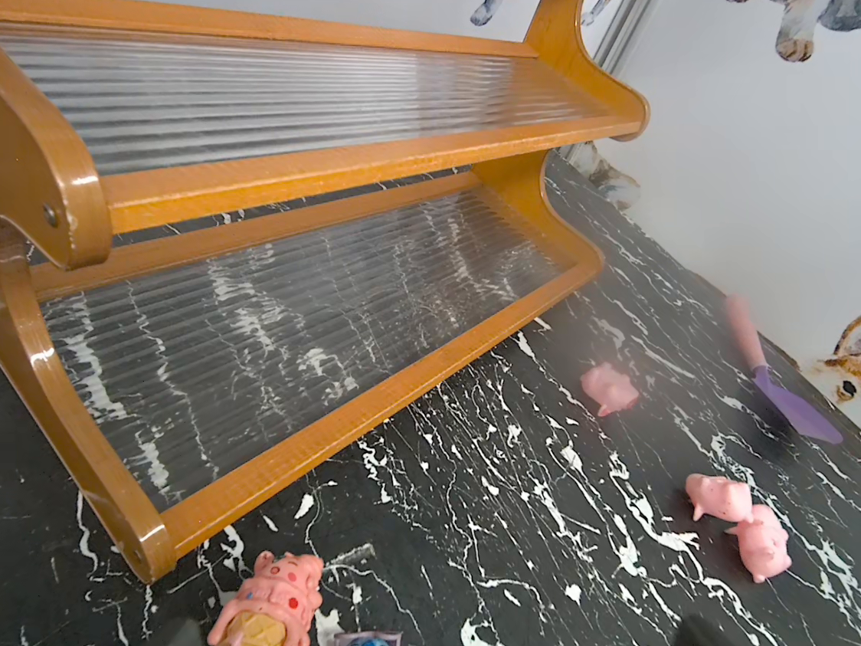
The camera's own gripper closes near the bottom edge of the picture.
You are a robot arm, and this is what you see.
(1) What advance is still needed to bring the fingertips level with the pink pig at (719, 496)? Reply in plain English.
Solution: Approx. 23.4 cm.
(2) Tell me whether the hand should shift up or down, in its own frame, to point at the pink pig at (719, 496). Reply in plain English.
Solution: Go down.
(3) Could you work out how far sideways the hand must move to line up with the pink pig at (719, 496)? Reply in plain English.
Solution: Roughly 20.8 cm right.
